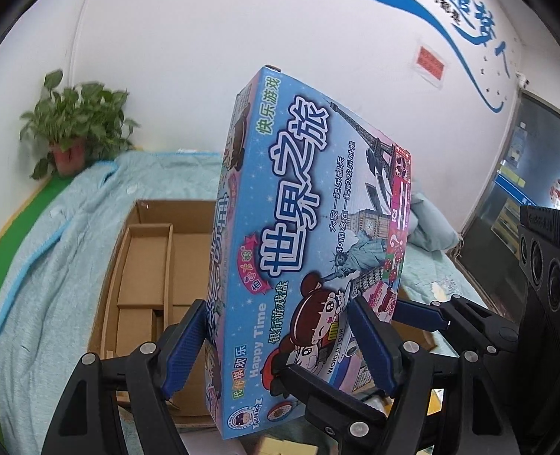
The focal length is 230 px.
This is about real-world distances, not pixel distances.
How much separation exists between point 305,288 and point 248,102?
0.289ft

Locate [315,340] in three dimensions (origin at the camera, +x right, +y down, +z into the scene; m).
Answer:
(0.020, 0.062, 0.113)

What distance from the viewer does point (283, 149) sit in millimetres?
90

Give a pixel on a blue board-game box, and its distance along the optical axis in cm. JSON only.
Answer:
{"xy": [309, 220], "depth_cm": 10.2}

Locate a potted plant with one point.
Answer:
(75, 131)

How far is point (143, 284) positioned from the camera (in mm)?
267

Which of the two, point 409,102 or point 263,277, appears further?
point 409,102

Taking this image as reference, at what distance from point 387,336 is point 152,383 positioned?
0.317ft

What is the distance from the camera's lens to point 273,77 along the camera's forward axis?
3.24 inches

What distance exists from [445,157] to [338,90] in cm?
105.2

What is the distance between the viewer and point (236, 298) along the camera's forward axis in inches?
3.41

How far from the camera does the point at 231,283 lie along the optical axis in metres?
0.09

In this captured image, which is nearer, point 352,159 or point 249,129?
point 249,129

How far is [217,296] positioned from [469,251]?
114.61 inches

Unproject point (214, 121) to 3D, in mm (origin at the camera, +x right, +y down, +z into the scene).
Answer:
(-257, -424, 815)

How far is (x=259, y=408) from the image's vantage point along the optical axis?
3.80 inches

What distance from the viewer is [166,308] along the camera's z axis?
25.0cm

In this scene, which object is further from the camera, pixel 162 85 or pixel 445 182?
pixel 445 182

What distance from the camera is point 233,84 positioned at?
0.74 m

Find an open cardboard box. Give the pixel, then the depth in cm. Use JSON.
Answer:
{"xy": [146, 264], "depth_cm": 29.2}
